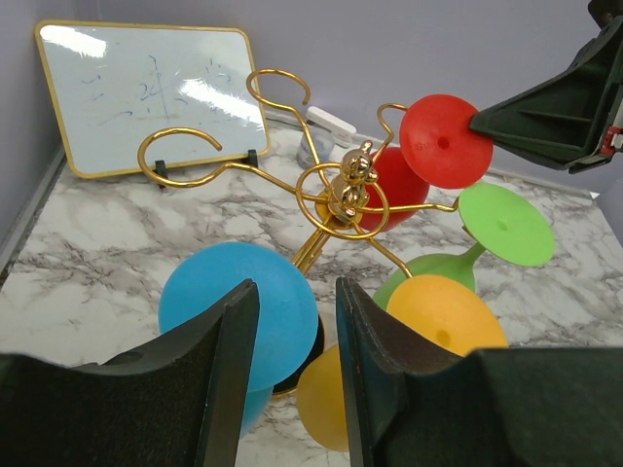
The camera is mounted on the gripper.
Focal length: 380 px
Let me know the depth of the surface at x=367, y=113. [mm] 764
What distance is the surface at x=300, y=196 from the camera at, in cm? 25.3
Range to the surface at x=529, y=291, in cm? 68.1
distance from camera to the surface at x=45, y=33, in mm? 495
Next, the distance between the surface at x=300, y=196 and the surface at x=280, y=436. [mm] 311
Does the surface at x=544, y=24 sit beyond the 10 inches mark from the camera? Yep.
